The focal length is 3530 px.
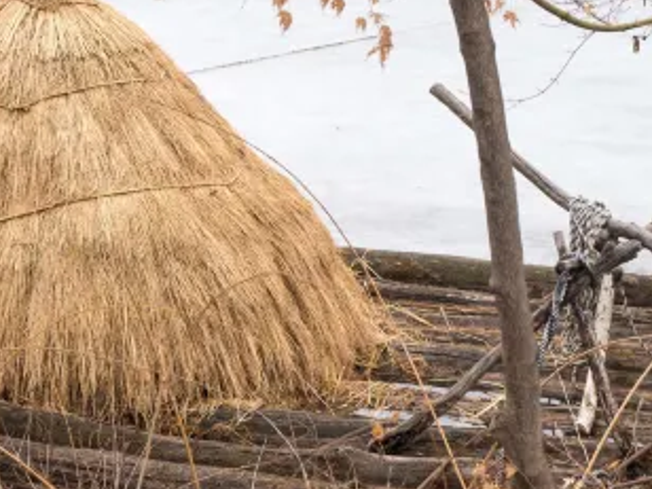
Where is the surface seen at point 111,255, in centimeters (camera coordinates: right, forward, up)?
(-58, 955, -3)

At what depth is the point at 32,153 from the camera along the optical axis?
9.89 meters

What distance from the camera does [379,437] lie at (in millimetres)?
8423

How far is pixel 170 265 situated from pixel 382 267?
2521 mm

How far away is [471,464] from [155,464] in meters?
0.80

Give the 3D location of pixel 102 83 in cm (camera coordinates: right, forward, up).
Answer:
(-65, 1021, 47)

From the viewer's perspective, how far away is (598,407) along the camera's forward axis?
9.49m

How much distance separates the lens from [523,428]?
5119mm

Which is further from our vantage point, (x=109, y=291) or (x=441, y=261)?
(x=441, y=261)

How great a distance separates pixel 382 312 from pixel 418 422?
208 cm

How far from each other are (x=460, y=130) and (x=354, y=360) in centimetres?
839

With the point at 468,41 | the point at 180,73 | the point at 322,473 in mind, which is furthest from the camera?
the point at 180,73

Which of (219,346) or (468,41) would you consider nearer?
(468,41)

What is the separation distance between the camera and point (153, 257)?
9.60 m

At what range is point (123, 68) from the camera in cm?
1032

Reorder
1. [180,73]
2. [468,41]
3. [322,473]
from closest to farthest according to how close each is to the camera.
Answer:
[468,41] → [322,473] → [180,73]

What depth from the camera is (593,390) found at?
370 inches

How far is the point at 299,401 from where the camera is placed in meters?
9.89

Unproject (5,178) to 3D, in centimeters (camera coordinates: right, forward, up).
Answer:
(-90, 991, 18)

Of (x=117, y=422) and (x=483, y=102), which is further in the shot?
(x=117, y=422)

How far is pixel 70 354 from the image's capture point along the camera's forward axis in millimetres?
9477

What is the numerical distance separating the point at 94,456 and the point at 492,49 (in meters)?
4.30

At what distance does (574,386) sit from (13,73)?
6.14ft
